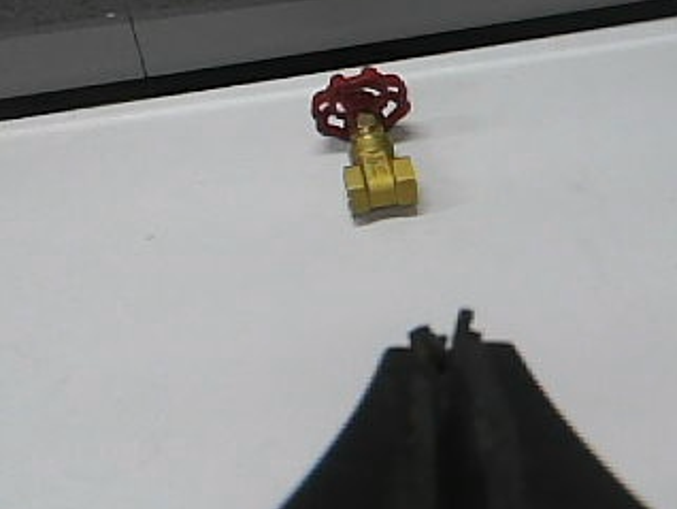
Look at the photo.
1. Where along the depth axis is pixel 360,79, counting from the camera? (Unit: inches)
20.7 in
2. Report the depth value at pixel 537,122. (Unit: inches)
22.1 in
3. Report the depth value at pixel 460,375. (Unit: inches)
4.6 in
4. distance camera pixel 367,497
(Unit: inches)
3.5 in
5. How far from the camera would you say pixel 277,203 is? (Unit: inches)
21.1 in
